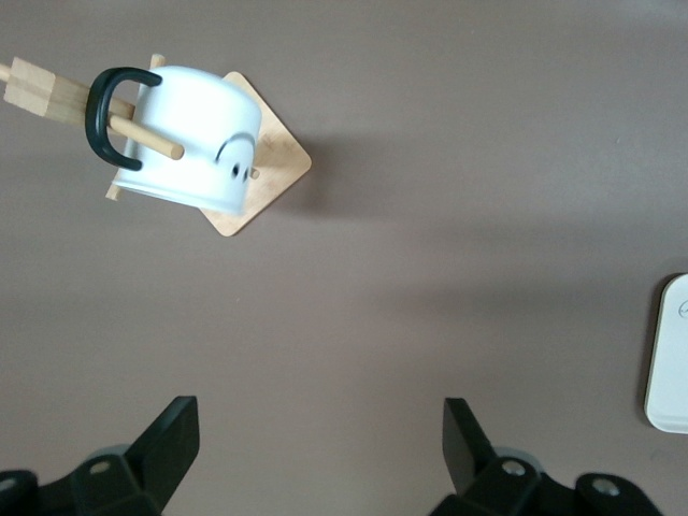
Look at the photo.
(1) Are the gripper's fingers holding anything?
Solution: No, there is nothing between the gripper's fingers.
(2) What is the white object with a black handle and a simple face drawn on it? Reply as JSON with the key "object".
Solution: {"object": "mug"}
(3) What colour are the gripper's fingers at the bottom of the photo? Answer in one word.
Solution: Black
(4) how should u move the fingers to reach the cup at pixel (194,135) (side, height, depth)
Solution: 9.2cm left; 13.6cm up; 12.5cm forward
